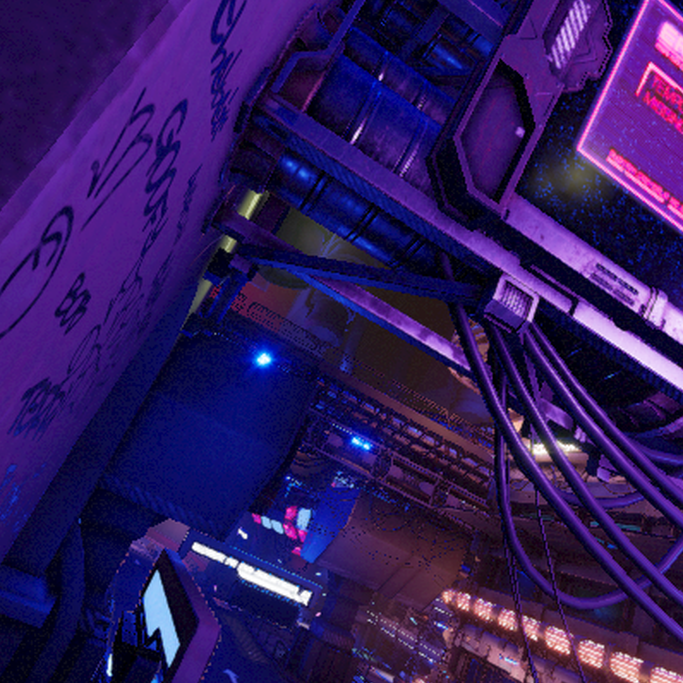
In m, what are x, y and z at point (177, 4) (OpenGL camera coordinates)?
(-0.49, 1.01, -1.66)

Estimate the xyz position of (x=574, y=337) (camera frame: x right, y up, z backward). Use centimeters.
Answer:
(222, 4, -519)

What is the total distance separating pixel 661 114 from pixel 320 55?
260 cm

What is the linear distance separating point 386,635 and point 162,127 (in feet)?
238

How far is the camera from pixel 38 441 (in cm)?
344

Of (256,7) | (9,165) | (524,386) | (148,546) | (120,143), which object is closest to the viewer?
(9,165)

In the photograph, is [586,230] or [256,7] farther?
[586,230]

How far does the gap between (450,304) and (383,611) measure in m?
73.5

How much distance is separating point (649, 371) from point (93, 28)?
4.75m

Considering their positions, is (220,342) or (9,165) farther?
(220,342)

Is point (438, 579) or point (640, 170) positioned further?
point (438, 579)

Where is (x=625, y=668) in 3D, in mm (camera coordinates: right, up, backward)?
(9766, -11233, -18600)

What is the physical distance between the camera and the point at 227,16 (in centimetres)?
220

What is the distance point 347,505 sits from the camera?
136 ft

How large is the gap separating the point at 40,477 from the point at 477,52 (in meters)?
5.78

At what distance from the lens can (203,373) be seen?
18.7m

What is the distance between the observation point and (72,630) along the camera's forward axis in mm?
17554

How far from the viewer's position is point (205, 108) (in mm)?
2736

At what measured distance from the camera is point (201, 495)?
65.8 feet

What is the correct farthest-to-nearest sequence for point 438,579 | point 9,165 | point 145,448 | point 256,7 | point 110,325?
point 438,579, point 145,448, point 110,325, point 256,7, point 9,165

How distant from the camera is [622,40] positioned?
13.1 feet

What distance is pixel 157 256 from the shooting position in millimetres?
3870

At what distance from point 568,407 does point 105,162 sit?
429 centimetres
